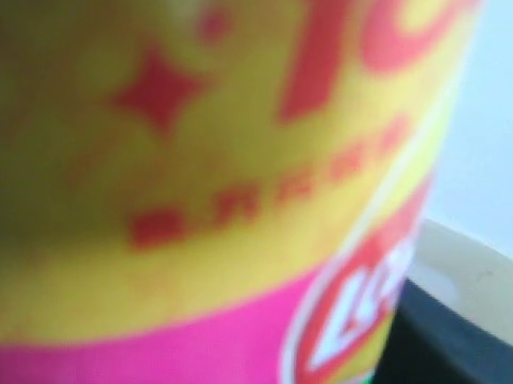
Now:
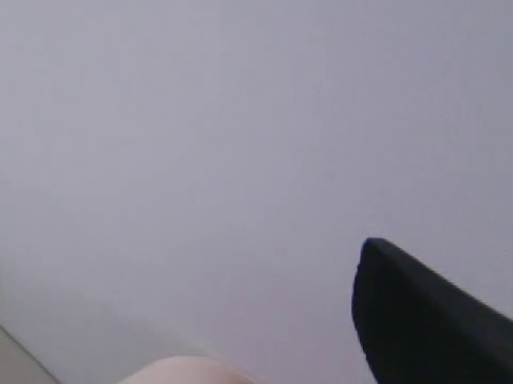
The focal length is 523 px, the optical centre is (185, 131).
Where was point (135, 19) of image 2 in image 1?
out of view
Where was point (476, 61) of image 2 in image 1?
out of view
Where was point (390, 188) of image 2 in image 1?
out of view
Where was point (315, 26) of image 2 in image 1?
out of view
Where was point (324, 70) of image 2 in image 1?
out of view
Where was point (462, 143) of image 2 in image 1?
out of view
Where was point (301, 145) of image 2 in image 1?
out of view
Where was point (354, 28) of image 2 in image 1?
out of view
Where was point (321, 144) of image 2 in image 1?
out of view
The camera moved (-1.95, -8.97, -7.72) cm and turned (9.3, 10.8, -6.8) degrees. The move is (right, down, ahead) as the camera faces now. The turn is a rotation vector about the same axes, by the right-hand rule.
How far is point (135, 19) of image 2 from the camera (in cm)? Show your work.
Same point in image 1: out of view, so can't triangulate
Depth by eye: about 44.7 cm
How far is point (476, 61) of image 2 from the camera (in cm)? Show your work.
Same point in image 1: out of view, so can't triangulate
Depth by eye: about 29.7 cm
